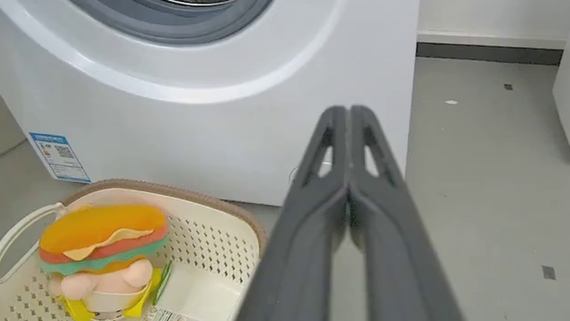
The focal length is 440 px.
How big is the depth gap between the surface at (x=470, y=56) and the surface at (x=57, y=270) (cm)?
40.0

distance camera the surface at (x=239, y=246)
Answer in cm.
60.3

Find the distance between the surface at (x=567, y=285) and the camera. Answer in cm.
59.6

From this vantage point, how far off is the surface at (x=67, y=107) (cm)?
67.3

Which would the camera see as farther away: the surface at (x=560, y=33) or the surface at (x=44, y=120)?
surface at (x=560, y=33)

